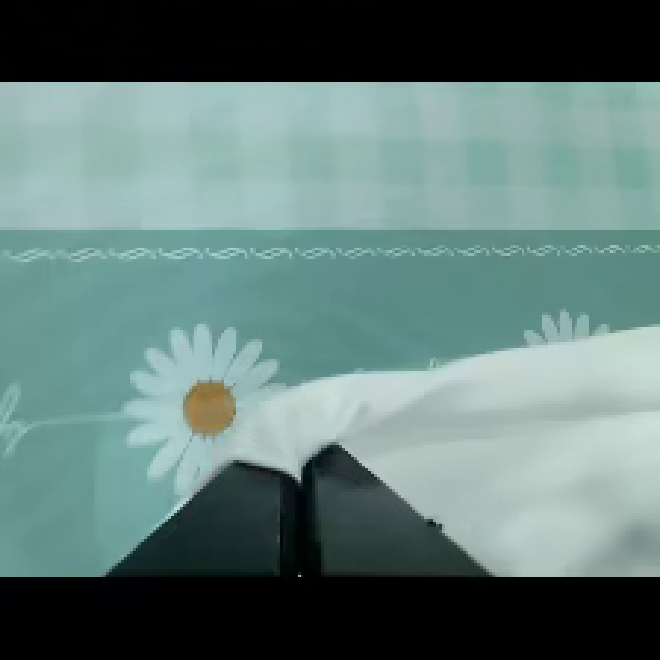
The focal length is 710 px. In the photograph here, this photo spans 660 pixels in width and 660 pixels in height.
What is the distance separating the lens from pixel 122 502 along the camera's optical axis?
0.477 metres

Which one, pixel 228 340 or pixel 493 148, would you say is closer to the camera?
pixel 228 340

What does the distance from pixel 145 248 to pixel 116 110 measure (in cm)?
11.0

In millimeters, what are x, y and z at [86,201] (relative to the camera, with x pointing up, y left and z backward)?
(100, 158, -508)

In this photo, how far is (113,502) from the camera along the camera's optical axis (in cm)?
47.6

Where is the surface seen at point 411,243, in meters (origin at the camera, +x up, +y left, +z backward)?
(0.081, -0.085, -0.579)

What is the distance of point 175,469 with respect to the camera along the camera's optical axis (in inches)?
19.32

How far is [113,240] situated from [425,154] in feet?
0.883

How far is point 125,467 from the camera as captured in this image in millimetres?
482

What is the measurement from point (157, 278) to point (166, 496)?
0.508 feet

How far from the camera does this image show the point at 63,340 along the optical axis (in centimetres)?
48.5

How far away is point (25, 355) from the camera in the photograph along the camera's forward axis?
47.6cm

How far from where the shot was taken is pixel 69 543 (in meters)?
0.462

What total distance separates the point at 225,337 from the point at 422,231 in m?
0.190

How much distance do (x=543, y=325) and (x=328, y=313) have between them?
0.194m

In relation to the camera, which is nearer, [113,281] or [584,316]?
[113,281]

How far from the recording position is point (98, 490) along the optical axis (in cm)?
47.4

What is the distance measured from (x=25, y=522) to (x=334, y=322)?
10.17 inches

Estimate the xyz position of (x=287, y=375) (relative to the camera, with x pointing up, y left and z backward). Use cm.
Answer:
(-2.5, 1.5, -52.7)

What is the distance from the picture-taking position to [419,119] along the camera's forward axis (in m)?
0.602

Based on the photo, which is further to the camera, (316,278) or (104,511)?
(316,278)
